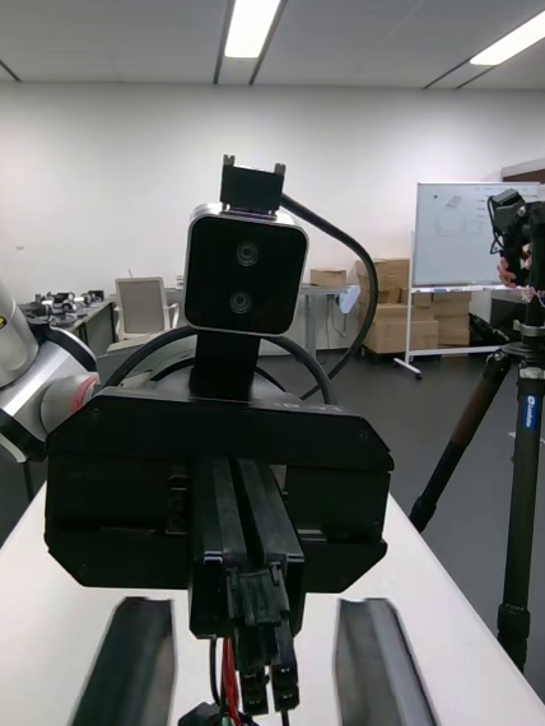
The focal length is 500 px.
Camera-to-point x=143, y=550 range (m)? Reply in plain English.
From the lens, point x=143, y=550 is about 0.16 metres away.
What's the distance from my viewpoint to point x=543, y=581 (m)? Reply in plain English.
Seen from the camera, point x=543, y=581 lies at a depth of 1.86 metres.
Can you tell how far point x=436, y=252 is from the camera (m)? Reply in plain English.
In this image, the depth of point x=436, y=252 is roughly 4.41 metres.
Which one is closer to the lens, point x=304, y=5 or point x=484, y=133, in this image? Reply in plain English.
Depth-wise, of point x=304, y=5 and point x=484, y=133, the nearer is point x=304, y=5.
Calculate the distance from point x=304, y=5 to point x=484, y=133. In m, please. Reply in plain English.
The actual distance between point x=304, y=5 and point x=484, y=133 is close to 2.32 metres.
How far is point x=451, y=173 located from point x=543, y=581 (m)? Reply in plain English.
The straight-line distance between point x=451, y=173 and point x=543, y=581 is 4.03 metres.
